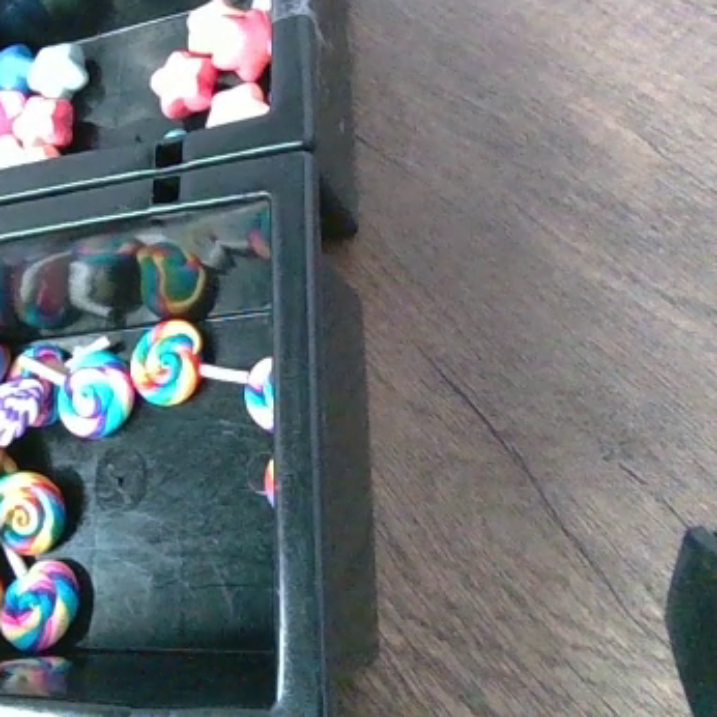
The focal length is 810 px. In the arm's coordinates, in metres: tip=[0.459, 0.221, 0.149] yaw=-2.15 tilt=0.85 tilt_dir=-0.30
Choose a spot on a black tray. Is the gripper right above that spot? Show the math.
Black tray: at (231, 608)
Spot straight below the gripper: (448, 590)
Gap right in the image ≈ -0.061 m
Gap up in the image ≈ -0.005 m
Image right, in the arm's axes = (cos(yaw), sin(yaw)) = (cos(-2.15), sin(-2.15)) = (-0.547, -0.837)
Image up, in the arm's axes = (-sin(yaw), cos(yaw)) = (0.837, -0.547)
Move = gap right × image right + gap up × image up = -0.061 × (-0.547, -0.837) + (-0.005) × (0.837, -0.547) = (0.029, 0.054) m
Goal = tip + move = (0.459, 0.221) + (0.029, 0.054) = (0.488, 0.275) m
Length of the move = √(0.029² + 0.054²) = 0.061 m
Lined up (within 0.02 m)? 0.061 ≥ 0.02, so no
